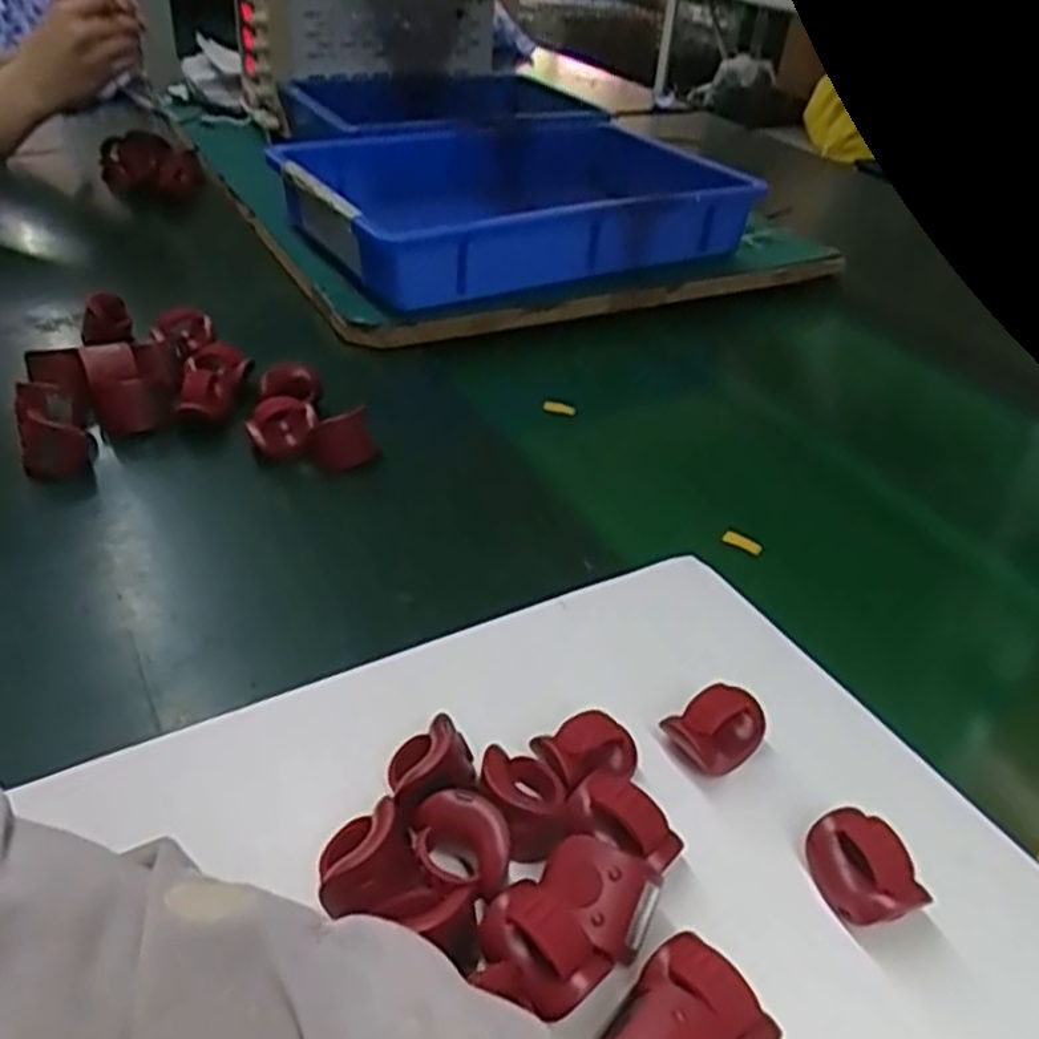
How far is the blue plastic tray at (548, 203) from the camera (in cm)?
80.3
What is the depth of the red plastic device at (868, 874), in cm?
32.2
